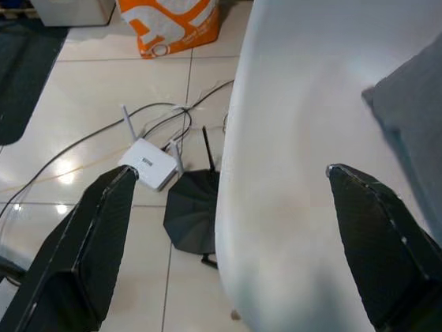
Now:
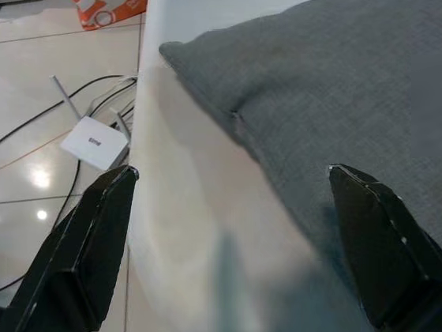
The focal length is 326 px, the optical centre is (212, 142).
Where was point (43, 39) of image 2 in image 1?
[105, 62]
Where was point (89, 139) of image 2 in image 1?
[143, 159]
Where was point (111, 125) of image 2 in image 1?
[162, 148]
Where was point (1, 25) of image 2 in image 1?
[69, 45]
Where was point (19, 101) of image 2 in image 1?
[82, 116]
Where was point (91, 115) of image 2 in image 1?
[144, 136]
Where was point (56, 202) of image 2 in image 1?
hidden
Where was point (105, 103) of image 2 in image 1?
[156, 127]
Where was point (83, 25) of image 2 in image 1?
[141, 54]
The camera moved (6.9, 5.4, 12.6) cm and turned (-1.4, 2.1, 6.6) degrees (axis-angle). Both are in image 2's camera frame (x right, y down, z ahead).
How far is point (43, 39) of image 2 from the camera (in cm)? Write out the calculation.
Match in image 1: (105, 62)
Lens distortion: small
Corrected for the turn = (105, 62) rotated by (1.4, -2.1, -6.6) degrees = (82, 66)
Parallax in x = 82 − 43 = 39 px
Pixels from centre = 82 − 212 = -130 px
Depth = (focal length × move right − pixels from centre × move ahead) ÷ parallax = (326 × 6.9 − (-130) × 12.6) ÷ 39 = (2249.4 − (-1638)) ÷ 39 = 3887.4 ÷ 39 = 99.7 cm
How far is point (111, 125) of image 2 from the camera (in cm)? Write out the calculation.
Match in image 1: (162, 148)
Lens distortion: small
Corrected for the turn = (162, 148) rotated by (1.4, -2.1, -6.6) degrees = (150, 146)
Parallax in x = 150 − 111 = 39 px
Pixels from centre = 150 − 212 = -62 px
Depth = (focal length × move right − pixels from centre × move ahead) ÷ parallax = (326 × 6.9 − (-62) × 12.6) ÷ 39 = (2249.4 − (-781.2)) ÷ 39 = 3030.6 ÷ 39 = 77.7 cm
